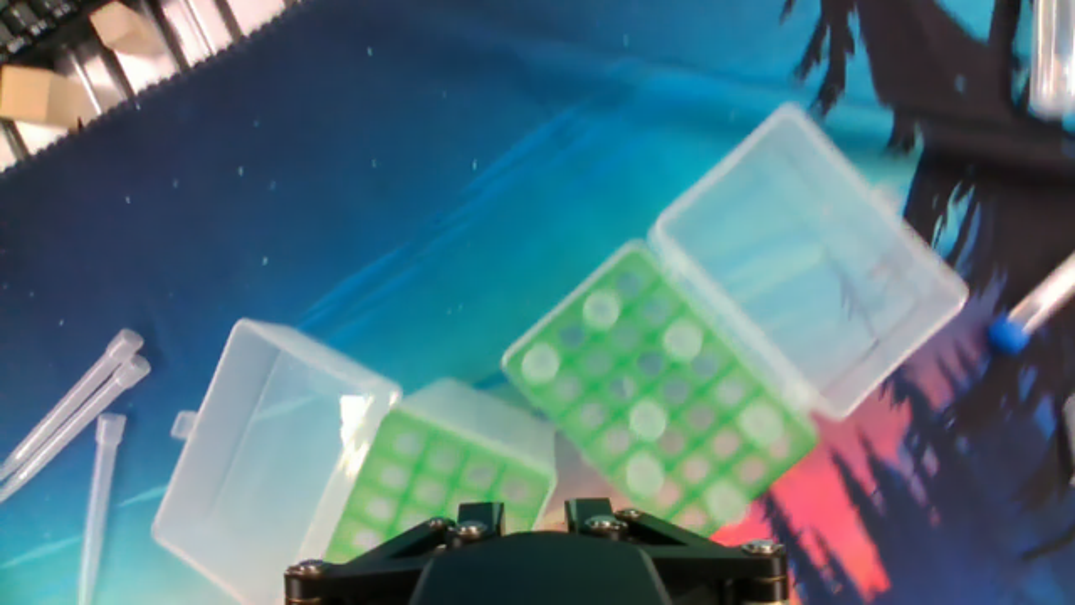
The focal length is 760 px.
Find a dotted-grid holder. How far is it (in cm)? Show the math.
Pixel: (674, 419)
Endpoints: (566, 301), (752, 498)
Apparent size = sqrt((752 - 566)^2 + (498 - 301)^2) = 271 px
Actual size ≈ 12.1 cm
Distance from the camera = focal length * actual size / apparent size = 760 * 12.1 / 271 = 33.9 cm
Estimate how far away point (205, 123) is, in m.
0.484
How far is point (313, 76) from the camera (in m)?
0.479
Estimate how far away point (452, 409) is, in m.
0.420
